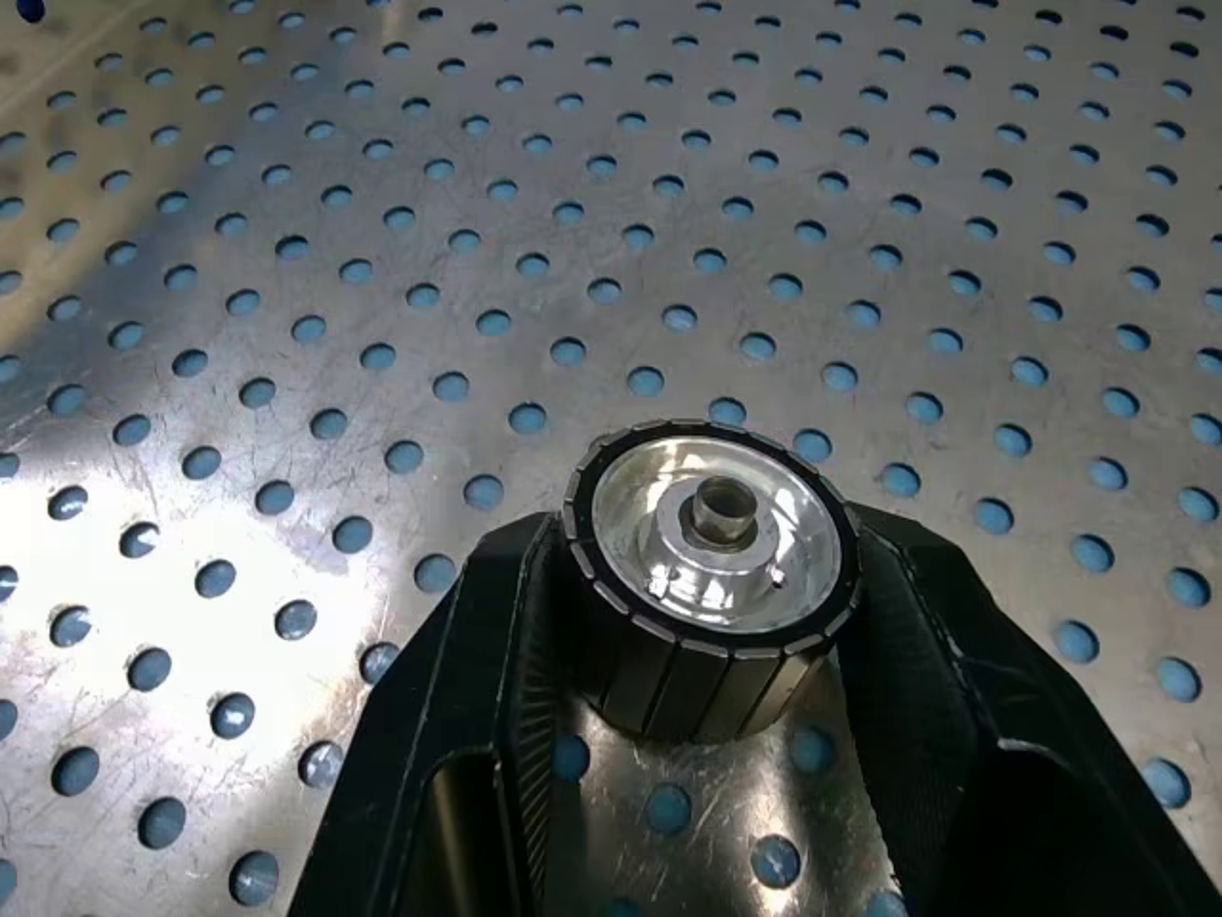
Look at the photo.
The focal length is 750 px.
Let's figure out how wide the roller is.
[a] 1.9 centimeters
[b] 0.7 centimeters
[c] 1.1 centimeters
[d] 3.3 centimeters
[d]
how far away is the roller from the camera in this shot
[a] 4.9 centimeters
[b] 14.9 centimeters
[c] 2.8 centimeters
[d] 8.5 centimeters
[d]
